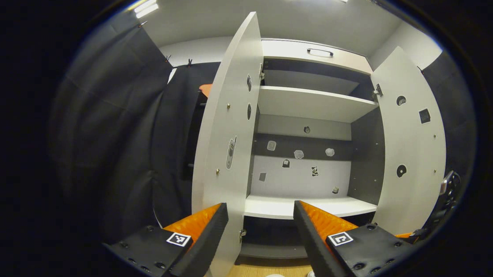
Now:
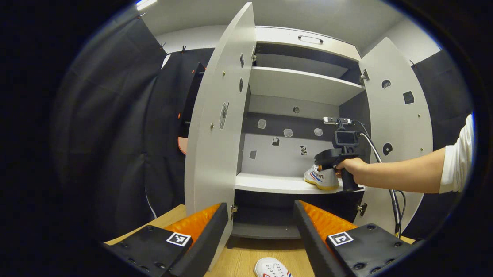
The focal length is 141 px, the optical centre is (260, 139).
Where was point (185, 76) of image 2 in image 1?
[192, 92]
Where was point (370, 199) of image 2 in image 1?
[380, 220]
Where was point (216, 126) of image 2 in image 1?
[222, 169]
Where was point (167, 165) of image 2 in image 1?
[175, 182]
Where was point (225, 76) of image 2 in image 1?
[230, 109]
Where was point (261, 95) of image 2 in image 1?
[270, 115]
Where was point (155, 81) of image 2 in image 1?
[161, 96]
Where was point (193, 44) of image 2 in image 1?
[199, 57]
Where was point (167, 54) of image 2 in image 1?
[173, 67]
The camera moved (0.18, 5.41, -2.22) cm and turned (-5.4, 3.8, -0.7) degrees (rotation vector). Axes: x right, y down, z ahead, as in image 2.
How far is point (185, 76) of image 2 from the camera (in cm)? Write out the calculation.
Match in image 1: (192, 92)
Lens distortion: too large to triangulate
Depth by eye ≈ 109.9 cm
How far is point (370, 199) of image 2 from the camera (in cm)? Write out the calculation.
Match in image 1: (380, 220)
Lens distortion: too large to triangulate
Depth by eye ≈ 33.7 cm
